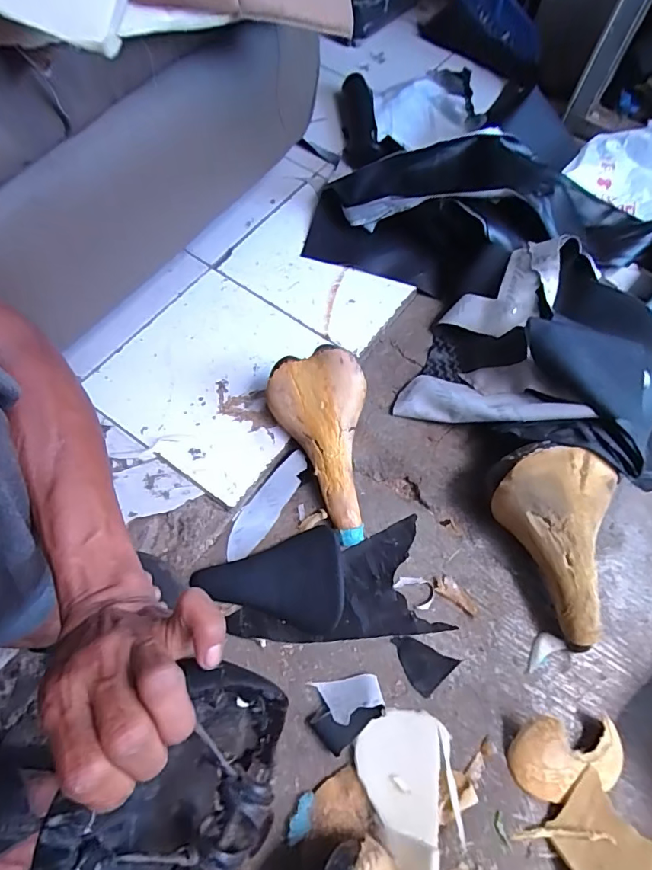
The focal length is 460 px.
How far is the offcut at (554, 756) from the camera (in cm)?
49.1
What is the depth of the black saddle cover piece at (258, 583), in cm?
54.7
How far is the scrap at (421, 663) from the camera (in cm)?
54.6
